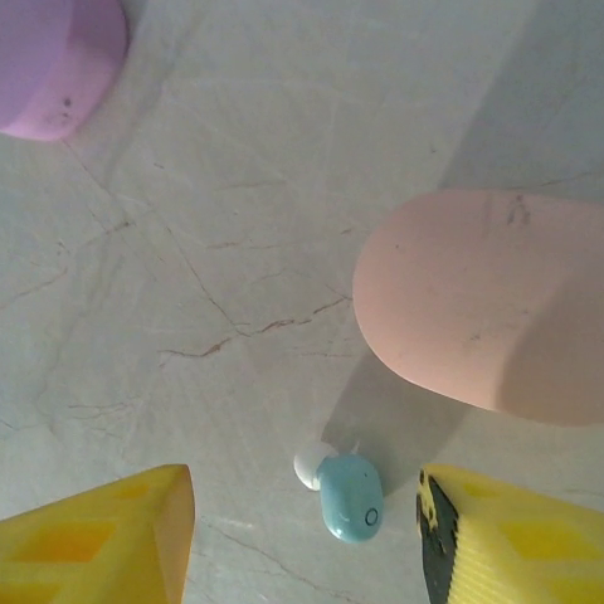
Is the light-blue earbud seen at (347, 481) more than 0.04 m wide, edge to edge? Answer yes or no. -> No.
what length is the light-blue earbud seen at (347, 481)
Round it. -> 3 cm.
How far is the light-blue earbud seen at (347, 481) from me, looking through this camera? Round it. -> 12 cm.
